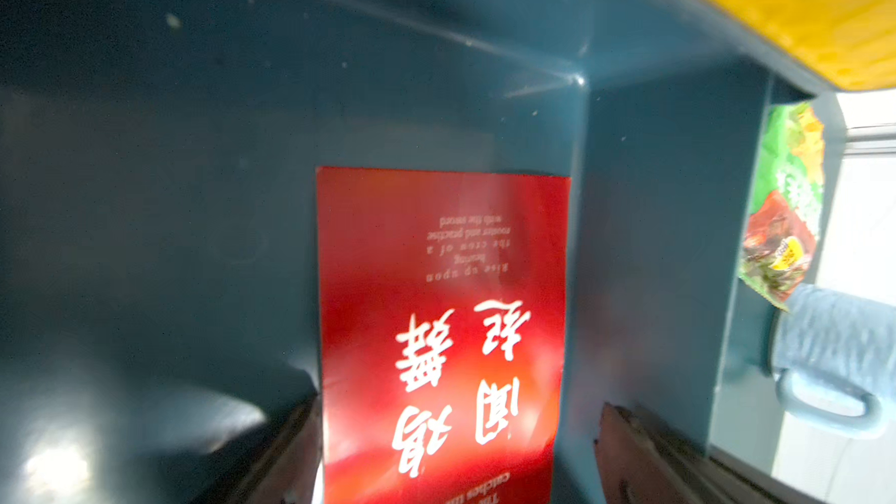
How far are the pincers' tips from the red postcard @ x=441, y=331?
A. 25 mm
B. 13 mm
A.
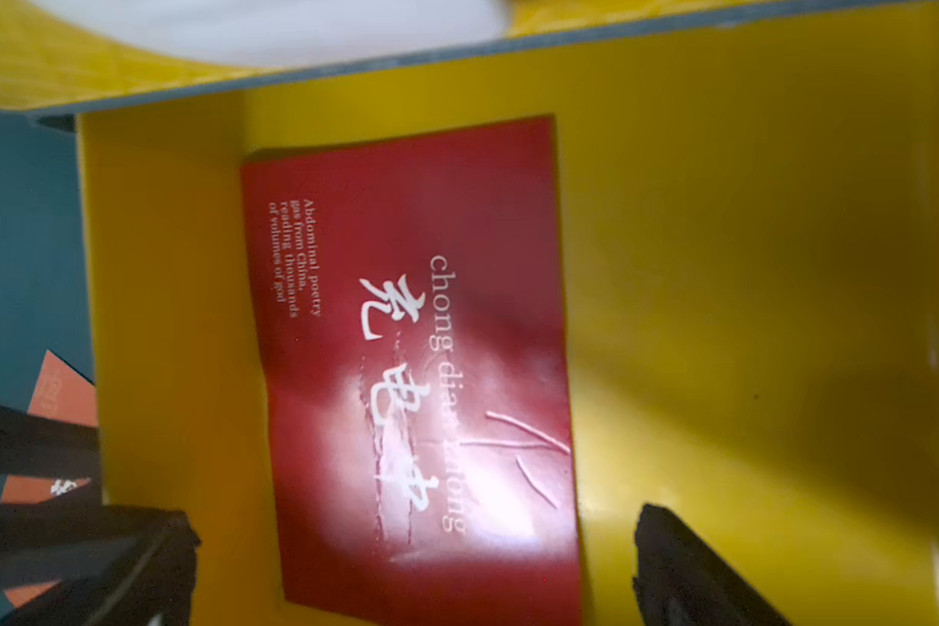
How far are the pincers' tips from the open yellow drawer @ x=771, y=277?
A. 21 mm
B. 59 mm
C. 99 mm
D. 35 mm
C.
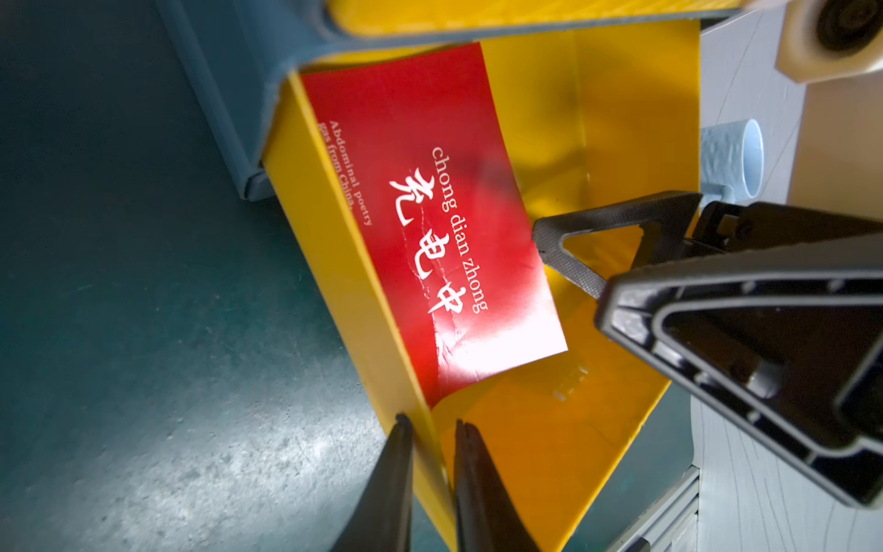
How far are the pincers' tips from the red postcard @ x=431, y=215?
A. 107 mm
B. 161 mm
C. 71 mm
C.
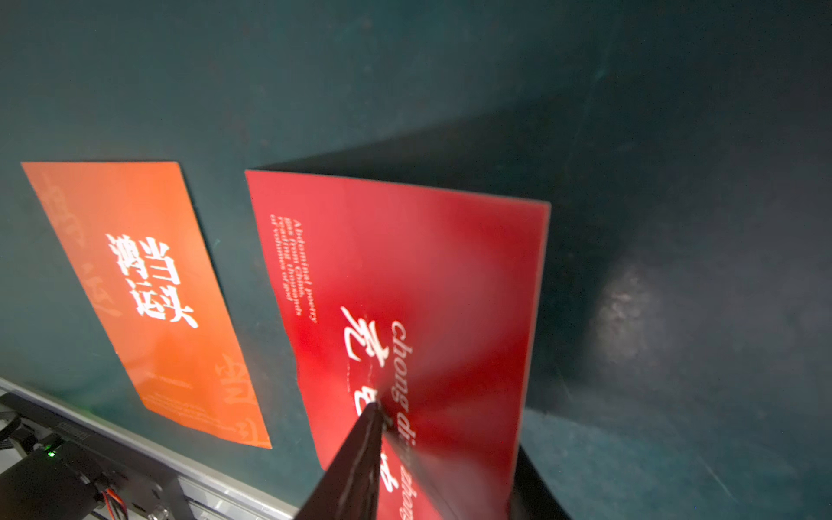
How far are the pincers' tips from the red postcard @ x=405, y=252?
A. 104 mm
B. 58 mm
B.
